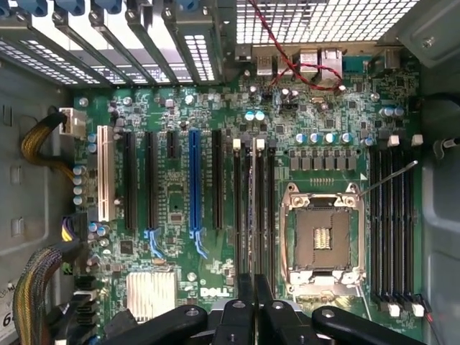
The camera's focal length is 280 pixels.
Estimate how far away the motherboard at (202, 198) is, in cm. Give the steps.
Actual size ≈ 31.8 cm
Edge pixels: (75, 198), (420, 198)
Size in the image = 420 - 75 = 345 px
Depth = focal length * actual size / size in the image = 280 * 31.8 / 345 = 25.8 cm
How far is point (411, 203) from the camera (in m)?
0.254
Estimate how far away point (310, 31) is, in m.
0.205
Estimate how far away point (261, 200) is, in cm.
26.1
